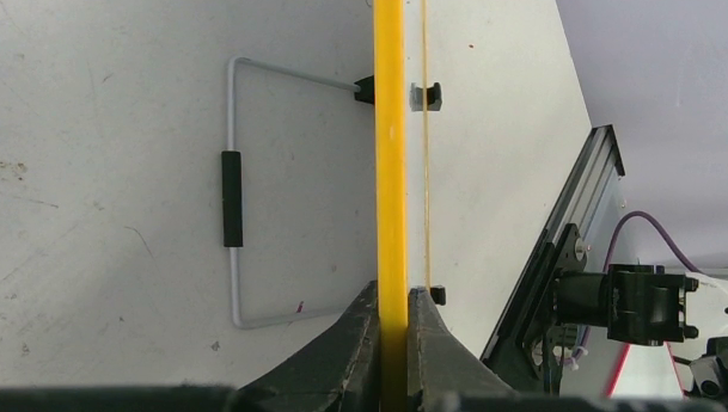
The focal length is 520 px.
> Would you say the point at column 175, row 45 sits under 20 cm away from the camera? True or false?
false
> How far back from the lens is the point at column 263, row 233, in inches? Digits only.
12.2
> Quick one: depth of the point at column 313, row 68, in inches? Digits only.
13.5
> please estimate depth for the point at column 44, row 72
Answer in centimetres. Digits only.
23.5
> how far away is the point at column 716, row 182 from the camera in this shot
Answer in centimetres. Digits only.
70.8
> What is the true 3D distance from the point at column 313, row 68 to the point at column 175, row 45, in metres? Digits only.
0.092
